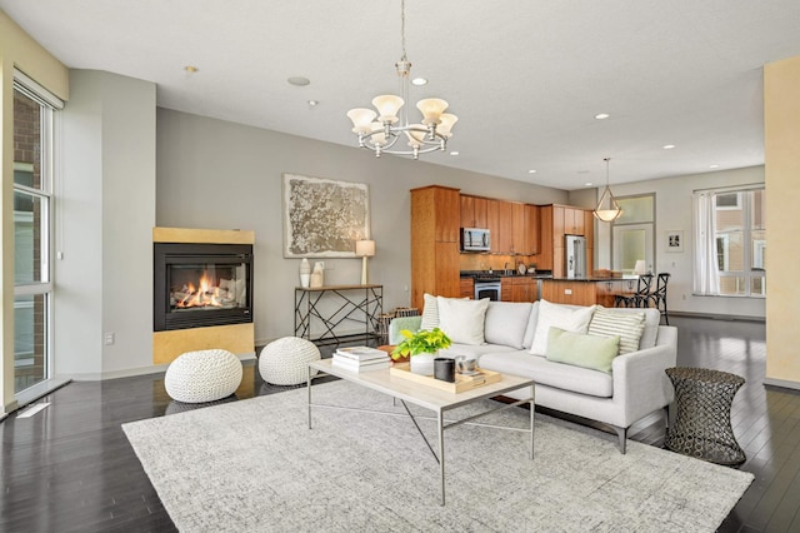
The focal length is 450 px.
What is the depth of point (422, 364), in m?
2.732
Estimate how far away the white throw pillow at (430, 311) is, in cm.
446.1
